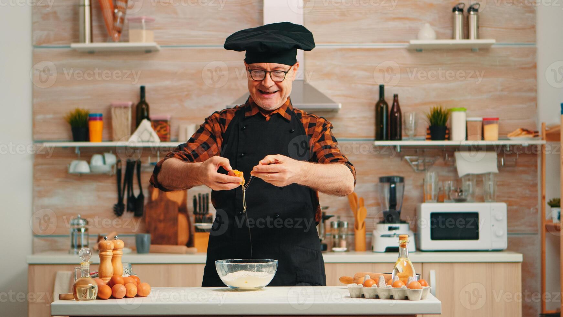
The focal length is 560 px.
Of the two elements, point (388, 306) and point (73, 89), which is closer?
point (388, 306)

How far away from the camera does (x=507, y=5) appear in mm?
3762

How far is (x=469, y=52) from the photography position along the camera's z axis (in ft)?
12.4

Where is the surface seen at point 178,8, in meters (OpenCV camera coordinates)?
(-0.71, -1.03, 3.82)

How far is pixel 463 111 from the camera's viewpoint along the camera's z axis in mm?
3598

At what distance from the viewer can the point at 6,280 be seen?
371 centimetres

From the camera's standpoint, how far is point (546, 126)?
3.64 m

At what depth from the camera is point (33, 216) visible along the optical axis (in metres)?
3.79

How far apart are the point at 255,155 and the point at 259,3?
2054 millimetres

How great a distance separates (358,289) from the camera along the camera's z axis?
4.90 feet

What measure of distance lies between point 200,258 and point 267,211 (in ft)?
4.60

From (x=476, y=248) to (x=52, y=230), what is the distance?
276 centimetres

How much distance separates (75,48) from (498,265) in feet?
9.84

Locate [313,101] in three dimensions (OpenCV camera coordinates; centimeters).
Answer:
(19, -35, 337)

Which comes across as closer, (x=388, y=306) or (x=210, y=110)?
(x=388, y=306)

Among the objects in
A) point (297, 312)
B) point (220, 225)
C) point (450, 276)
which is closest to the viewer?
point (297, 312)

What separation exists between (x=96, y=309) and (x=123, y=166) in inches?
98.5

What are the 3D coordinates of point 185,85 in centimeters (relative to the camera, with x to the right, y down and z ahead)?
(-66, -50, 380)

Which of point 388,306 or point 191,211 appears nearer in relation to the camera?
point 388,306

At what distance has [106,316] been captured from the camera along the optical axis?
143cm

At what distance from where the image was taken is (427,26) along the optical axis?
3.64 m

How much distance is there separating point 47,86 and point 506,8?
3168 mm

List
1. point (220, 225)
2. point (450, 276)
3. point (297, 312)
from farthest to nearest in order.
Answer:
1. point (450, 276)
2. point (220, 225)
3. point (297, 312)
